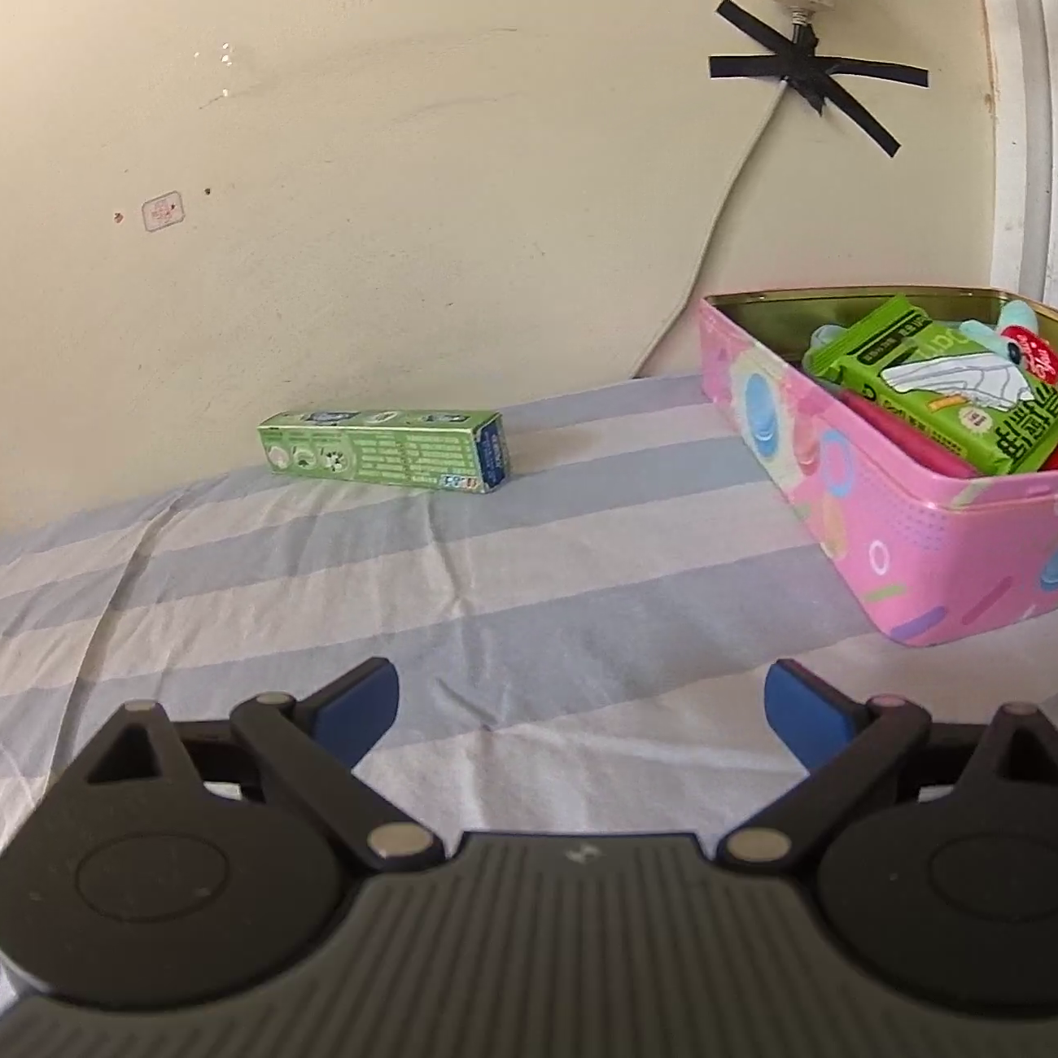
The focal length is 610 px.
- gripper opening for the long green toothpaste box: 46 mm
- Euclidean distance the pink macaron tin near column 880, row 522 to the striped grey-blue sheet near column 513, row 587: 153 mm
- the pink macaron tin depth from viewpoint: 202 mm
